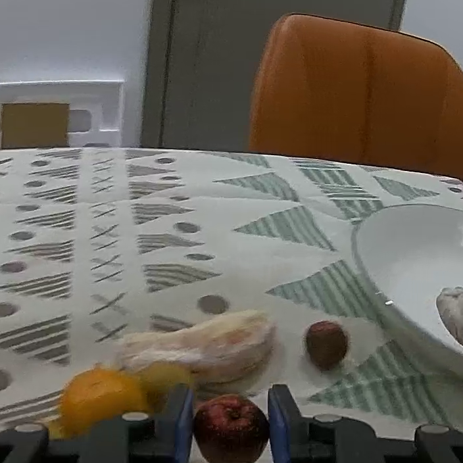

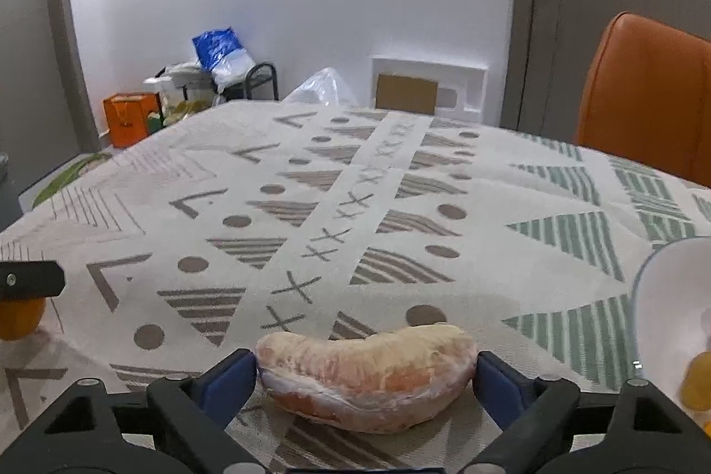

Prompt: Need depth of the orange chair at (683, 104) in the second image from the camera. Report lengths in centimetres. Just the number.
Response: 46.1

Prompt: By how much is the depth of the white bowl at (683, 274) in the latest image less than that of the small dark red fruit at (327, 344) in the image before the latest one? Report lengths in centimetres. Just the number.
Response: 9.4

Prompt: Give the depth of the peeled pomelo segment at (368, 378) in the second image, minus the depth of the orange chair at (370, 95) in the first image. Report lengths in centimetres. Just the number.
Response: -66.2

